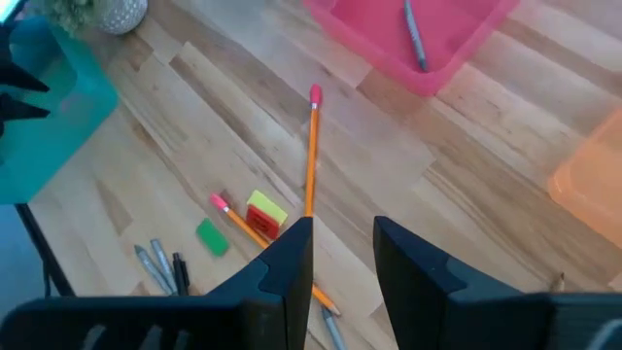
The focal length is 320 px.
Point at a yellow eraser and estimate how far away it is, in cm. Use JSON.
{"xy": [266, 208], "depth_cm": 35.6}
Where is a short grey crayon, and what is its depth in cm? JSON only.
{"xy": [414, 31], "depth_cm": 33.8}
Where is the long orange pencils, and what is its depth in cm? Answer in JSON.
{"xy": [311, 155], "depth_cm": 35.0}
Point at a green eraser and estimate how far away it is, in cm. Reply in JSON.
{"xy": [211, 238], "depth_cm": 37.3}
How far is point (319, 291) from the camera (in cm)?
32.0
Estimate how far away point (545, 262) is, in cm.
27.2
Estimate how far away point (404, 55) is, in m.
0.34
